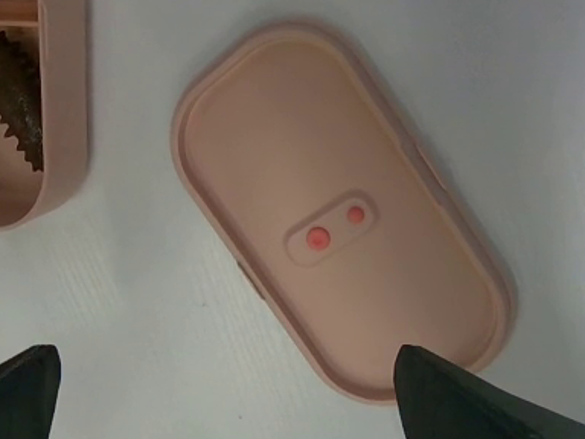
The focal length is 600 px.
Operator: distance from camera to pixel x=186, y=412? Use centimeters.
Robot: 33.5 cm
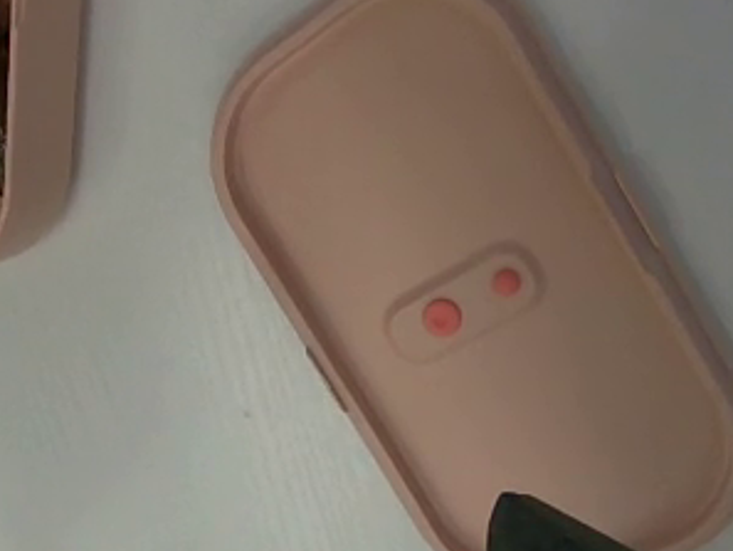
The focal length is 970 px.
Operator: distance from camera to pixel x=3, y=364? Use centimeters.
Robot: 33.9 cm
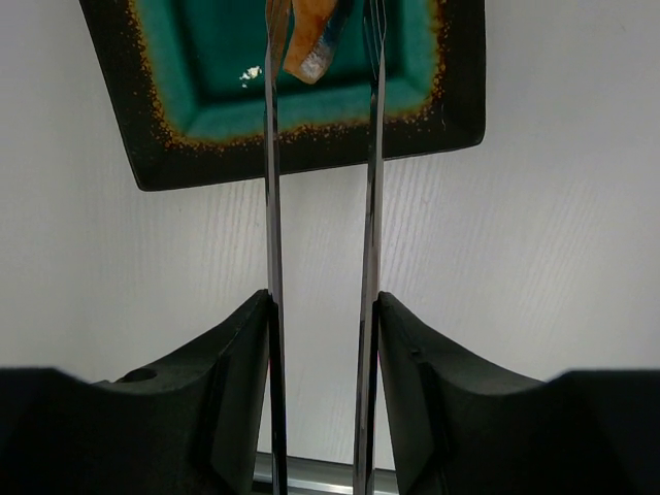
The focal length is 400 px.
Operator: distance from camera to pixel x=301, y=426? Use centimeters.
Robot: 32.7 cm
